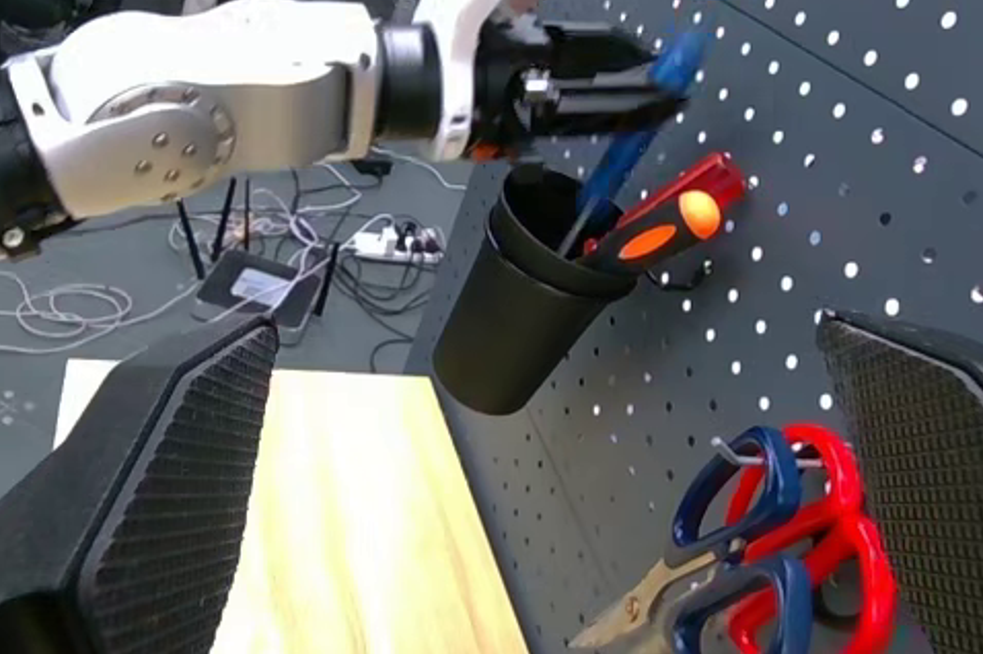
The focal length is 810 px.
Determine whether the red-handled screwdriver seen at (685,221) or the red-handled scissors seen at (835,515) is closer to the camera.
The red-handled scissors, by the look of it.
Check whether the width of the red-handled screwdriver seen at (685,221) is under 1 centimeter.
no
